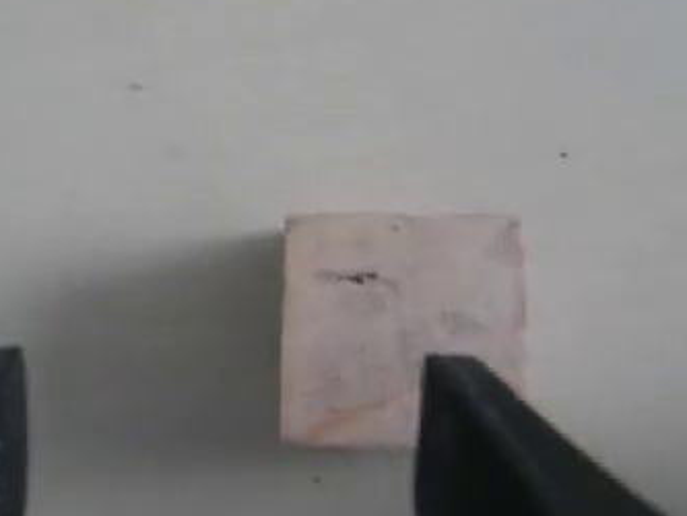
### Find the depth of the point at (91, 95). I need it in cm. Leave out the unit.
21.1

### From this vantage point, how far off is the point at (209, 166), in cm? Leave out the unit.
21.0

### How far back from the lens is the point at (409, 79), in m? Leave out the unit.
0.212

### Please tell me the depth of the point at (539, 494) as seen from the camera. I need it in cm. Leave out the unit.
9.0

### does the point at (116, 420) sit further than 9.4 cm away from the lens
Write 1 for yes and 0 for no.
1

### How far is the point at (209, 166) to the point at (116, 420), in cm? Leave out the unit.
5.5

